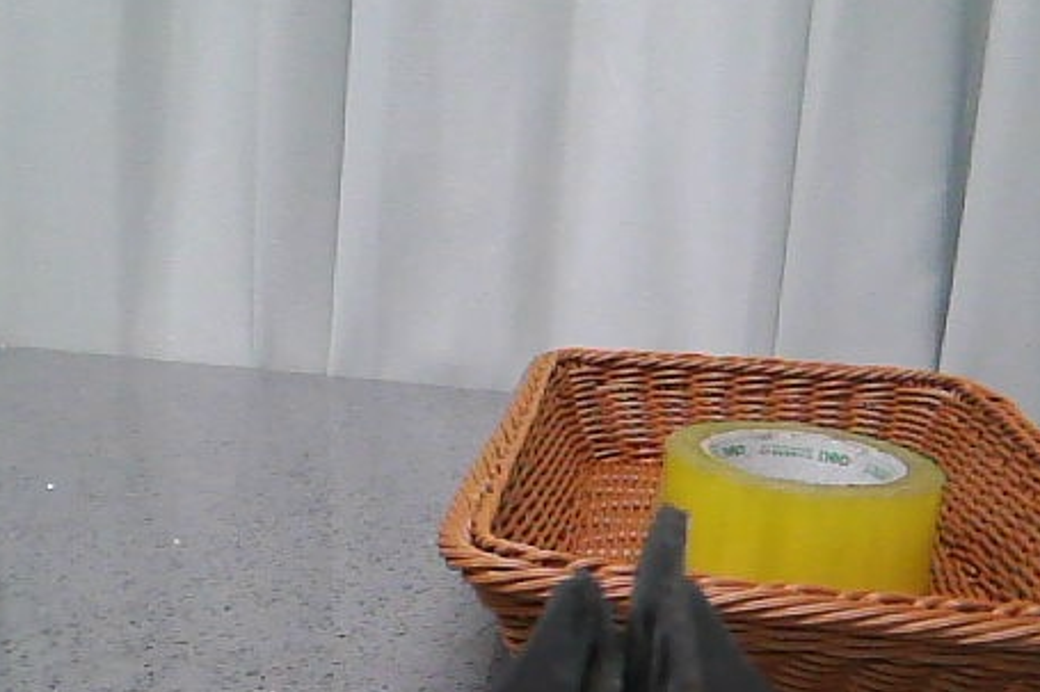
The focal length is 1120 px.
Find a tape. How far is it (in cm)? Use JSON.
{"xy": [798, 503], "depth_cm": 39.9}
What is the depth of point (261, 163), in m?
0.77
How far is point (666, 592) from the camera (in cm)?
11.1
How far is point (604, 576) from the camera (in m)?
0.31
